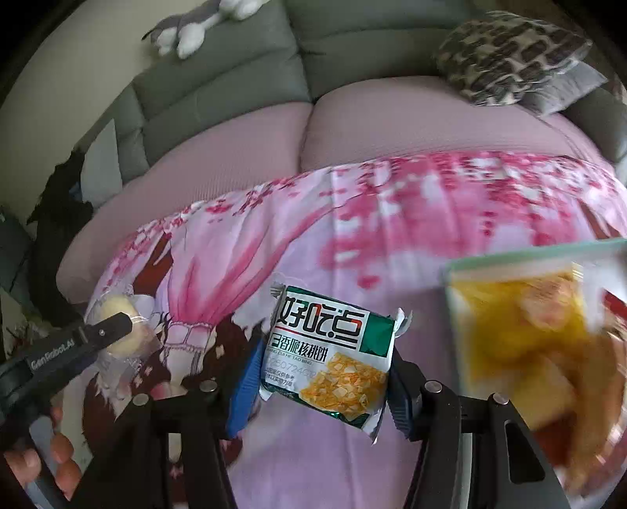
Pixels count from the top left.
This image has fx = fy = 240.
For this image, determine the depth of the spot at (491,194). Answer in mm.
Roughly 192 millimeters
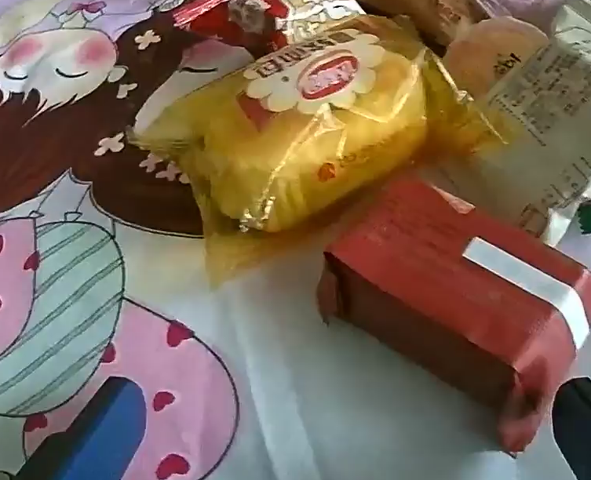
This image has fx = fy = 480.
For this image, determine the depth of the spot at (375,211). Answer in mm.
Roughly 129 millimeters
